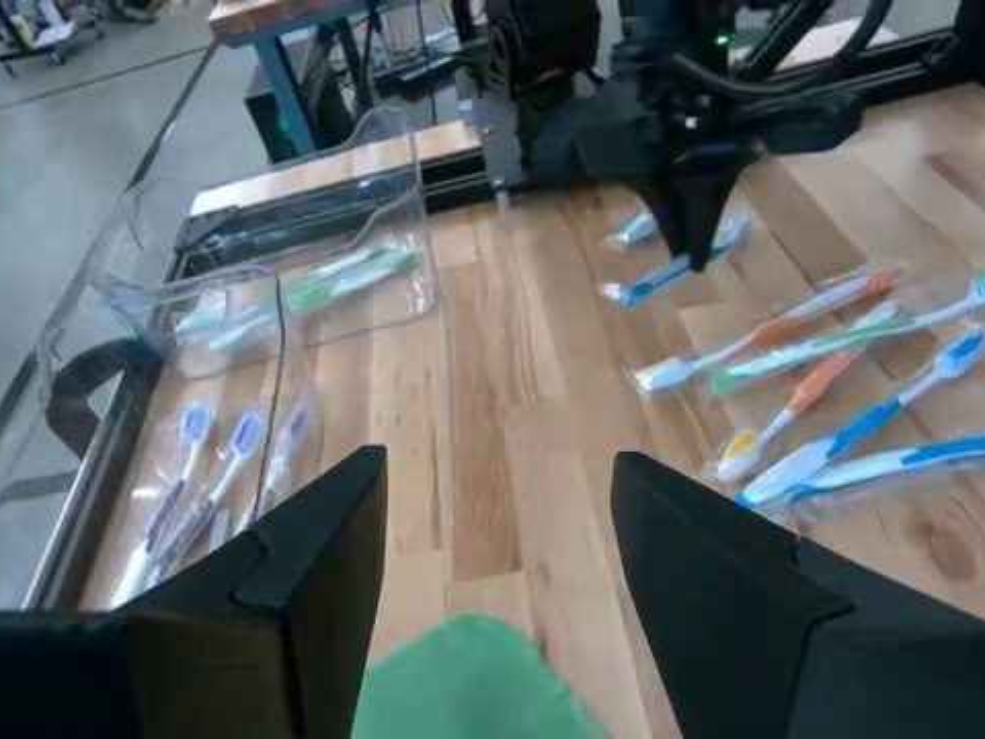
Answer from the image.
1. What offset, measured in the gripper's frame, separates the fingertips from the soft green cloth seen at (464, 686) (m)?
left by 0.000, down by 0.191, forward by 0.149
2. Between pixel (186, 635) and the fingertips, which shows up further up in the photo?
the fingertips
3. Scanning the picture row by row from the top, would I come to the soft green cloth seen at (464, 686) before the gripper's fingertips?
no
